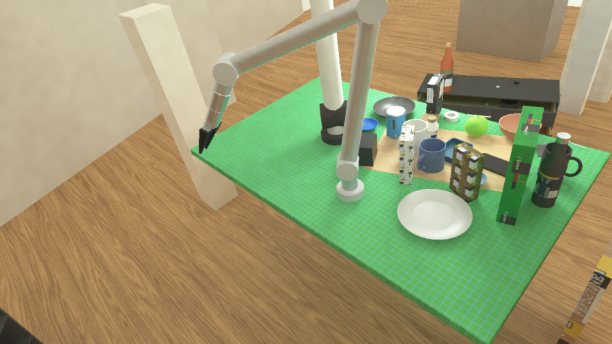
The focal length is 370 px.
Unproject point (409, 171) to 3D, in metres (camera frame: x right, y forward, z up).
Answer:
(0.336, 1.198, 0.001)

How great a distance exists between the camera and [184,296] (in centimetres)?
206.6

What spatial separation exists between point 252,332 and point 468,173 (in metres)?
1.328

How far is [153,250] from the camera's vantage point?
239.0 centimetres

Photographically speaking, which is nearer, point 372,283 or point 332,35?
point 332,35

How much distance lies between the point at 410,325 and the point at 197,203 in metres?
1.681

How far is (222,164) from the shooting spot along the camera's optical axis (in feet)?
4.940

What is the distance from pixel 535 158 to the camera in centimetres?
123.8

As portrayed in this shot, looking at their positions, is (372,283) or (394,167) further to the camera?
(372,283)

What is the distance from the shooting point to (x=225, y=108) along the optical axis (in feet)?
3.629

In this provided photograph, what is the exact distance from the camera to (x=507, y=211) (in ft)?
3.326

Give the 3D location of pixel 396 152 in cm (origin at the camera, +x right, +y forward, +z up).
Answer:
(33.9, 138.2, 7.3)

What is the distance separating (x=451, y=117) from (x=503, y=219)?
56.6 cm

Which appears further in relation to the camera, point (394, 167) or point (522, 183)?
point (394, 167)

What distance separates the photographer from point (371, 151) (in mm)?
1298

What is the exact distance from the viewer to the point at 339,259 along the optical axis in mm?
2096

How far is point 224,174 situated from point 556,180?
111.3 centimetres
